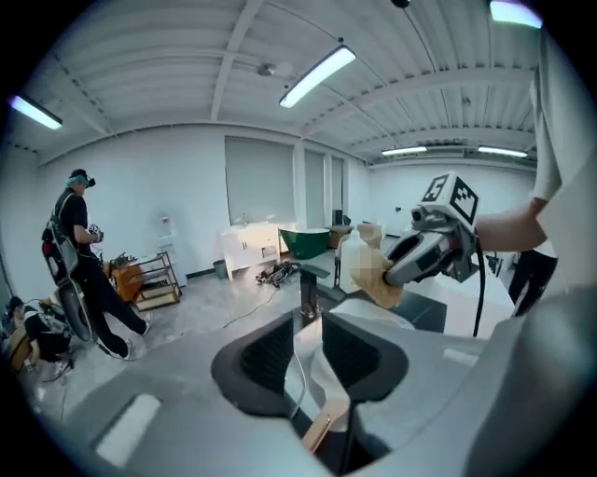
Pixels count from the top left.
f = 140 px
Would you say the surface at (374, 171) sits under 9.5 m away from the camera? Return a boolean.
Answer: True
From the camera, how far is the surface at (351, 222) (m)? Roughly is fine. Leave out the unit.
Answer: 4.3
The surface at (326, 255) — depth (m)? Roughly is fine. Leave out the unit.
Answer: 3.0
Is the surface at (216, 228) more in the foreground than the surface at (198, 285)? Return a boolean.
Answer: False
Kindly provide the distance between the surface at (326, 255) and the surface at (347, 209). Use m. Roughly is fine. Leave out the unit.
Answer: 1.9
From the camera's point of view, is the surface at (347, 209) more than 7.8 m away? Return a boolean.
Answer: False
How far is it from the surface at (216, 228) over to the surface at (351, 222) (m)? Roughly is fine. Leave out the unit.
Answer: 3.7
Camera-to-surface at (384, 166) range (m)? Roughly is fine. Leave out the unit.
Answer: 3.8
